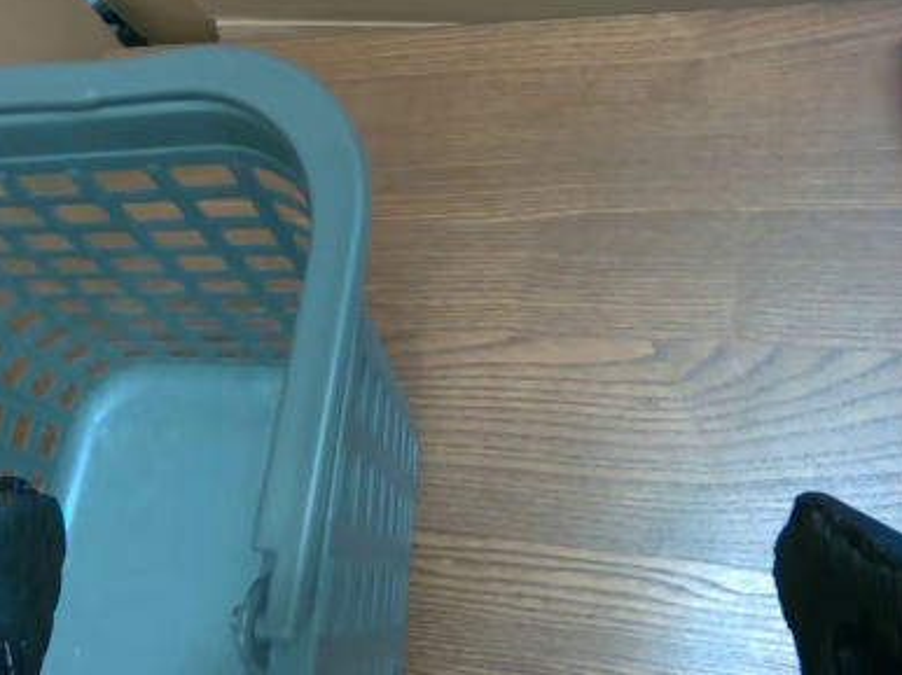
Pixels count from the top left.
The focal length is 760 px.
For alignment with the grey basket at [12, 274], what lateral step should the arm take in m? 0.202 m left.
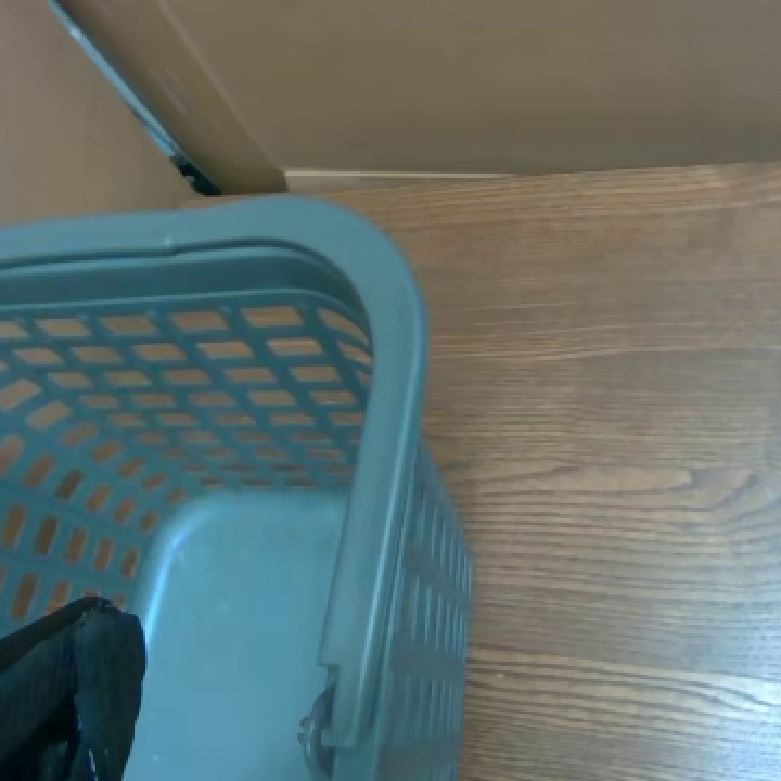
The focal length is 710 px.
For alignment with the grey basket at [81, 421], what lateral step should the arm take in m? 0.220 m left.
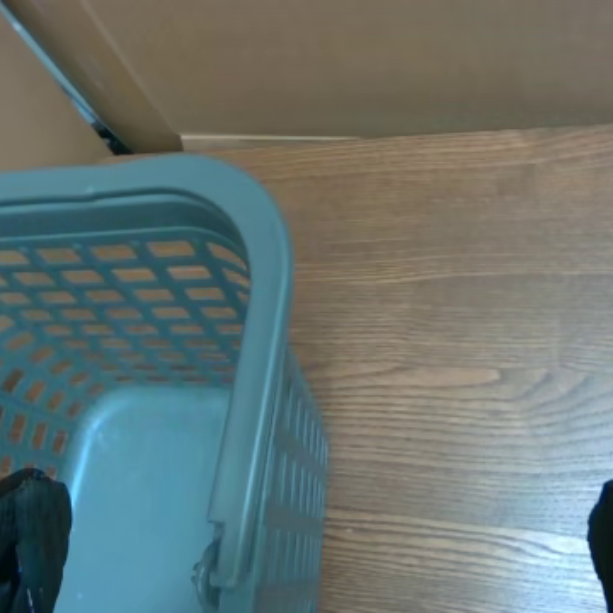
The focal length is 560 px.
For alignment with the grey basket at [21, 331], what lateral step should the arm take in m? 0.220 m left.
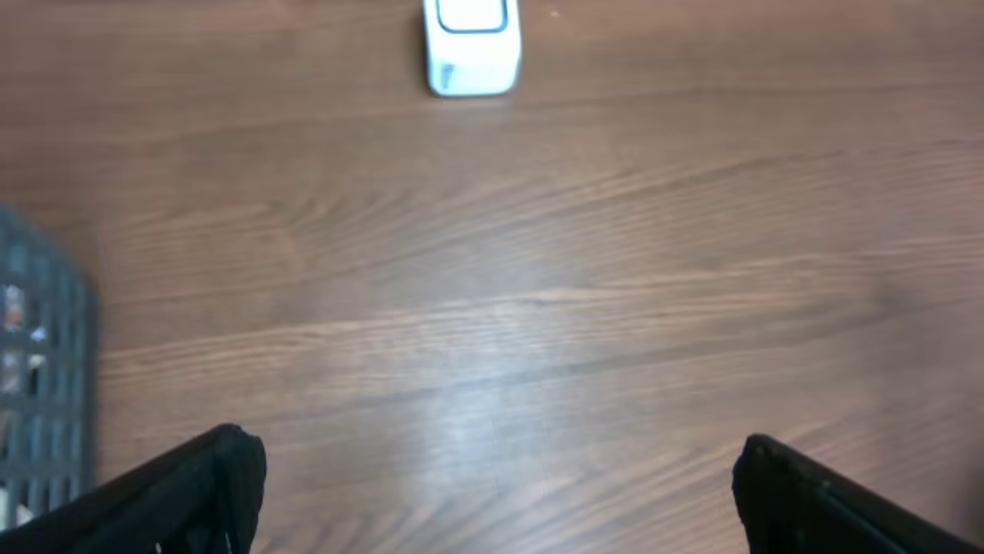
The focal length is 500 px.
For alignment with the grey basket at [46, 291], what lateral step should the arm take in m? 0.298 m left.
